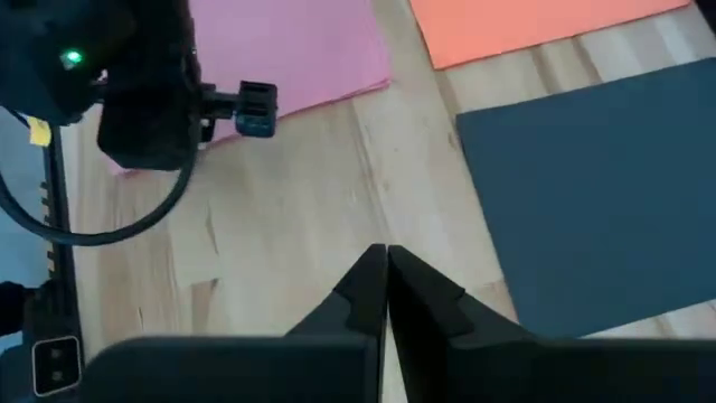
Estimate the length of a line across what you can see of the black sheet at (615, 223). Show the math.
Real size ~ 23.7 cm
Opposite edges: (585, 89), (637, 319)
Apparent size = sqrt((637 - 585)**2 + (319 - 89)**2) = 236 px
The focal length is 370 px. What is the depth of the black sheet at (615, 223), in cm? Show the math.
Distance = focal length * real size / apparent size = 370 * 23.7 / 236 = 37.2 cm
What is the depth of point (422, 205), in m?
0.363
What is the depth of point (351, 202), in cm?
36.4
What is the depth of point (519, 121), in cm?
38.1
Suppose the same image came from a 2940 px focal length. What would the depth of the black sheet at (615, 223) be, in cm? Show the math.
Distance = focal length * real size / apparent size = 2940 * 23.7 / 236 = 295.2 cm
